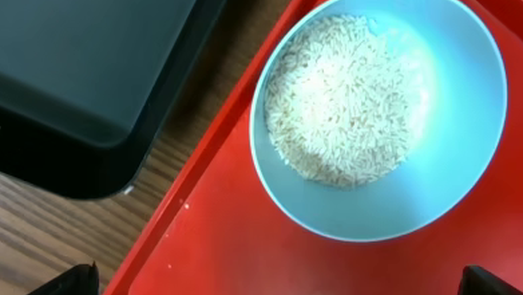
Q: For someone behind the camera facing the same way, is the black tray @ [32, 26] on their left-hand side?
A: yes
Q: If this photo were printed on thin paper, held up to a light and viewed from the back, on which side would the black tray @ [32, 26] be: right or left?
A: right
